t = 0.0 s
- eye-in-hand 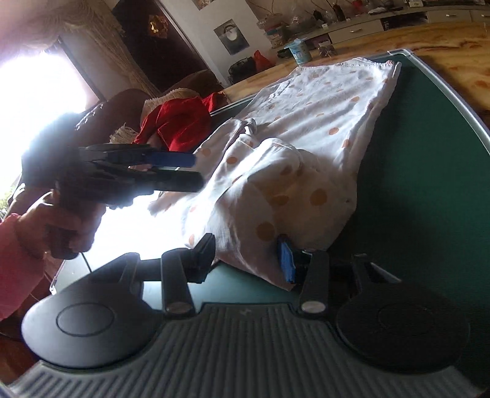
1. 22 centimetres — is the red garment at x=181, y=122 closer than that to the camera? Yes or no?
No.
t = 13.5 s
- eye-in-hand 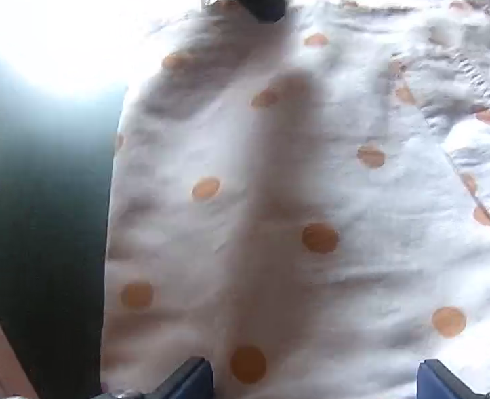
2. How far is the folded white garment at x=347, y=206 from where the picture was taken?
About 22.5 centimetres.
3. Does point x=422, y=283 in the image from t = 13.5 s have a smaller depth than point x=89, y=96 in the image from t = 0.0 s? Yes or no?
Yes.
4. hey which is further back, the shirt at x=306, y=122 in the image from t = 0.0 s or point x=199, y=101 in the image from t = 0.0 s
Point x=199, y=101 in the image from t = 0.0 s.
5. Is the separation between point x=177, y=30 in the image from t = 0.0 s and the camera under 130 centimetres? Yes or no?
No.
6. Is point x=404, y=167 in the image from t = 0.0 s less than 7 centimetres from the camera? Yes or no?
No.
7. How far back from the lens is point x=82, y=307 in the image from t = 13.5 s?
About 21.9 centimetres.
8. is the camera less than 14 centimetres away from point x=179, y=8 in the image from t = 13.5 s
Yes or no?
No.
